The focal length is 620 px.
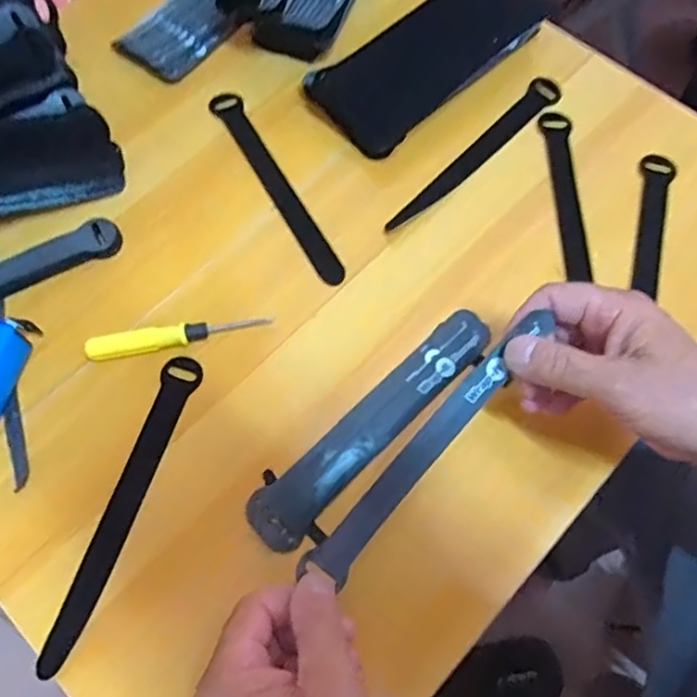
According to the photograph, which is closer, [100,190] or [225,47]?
[100,190]

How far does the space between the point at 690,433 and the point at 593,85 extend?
1.056 feet

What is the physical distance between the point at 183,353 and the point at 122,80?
0.970 ft

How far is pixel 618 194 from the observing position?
0.48m

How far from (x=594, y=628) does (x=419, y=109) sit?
664 mm

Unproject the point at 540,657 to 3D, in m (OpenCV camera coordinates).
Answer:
(0.242, 0.389, 0.780)

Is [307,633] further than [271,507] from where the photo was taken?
No

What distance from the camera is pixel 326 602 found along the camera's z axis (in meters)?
0.31

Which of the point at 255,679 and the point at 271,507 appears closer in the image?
the point at 255,679

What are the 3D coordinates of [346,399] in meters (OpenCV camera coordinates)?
(-0.002, 0.034, 0.415)

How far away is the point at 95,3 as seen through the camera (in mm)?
588

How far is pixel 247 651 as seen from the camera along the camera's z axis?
0.29 metres

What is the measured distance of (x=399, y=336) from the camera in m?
0.43

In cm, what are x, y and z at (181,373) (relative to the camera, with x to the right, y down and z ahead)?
(-11.2, 1.6, 41.5)

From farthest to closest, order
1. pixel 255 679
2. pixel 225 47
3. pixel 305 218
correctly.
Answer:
pixel 225 47 → pixel 305 218 → pixel 255 679

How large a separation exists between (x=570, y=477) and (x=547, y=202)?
0.661ft

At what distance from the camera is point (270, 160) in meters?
0.48

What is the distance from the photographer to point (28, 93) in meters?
0.44

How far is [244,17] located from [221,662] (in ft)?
1.53

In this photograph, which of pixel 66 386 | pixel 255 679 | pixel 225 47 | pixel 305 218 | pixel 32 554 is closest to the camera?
pixel 255 679

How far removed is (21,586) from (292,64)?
0.44 meters

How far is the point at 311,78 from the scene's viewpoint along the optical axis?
498 millimetres

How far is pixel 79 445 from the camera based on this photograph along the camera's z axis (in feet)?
1.30
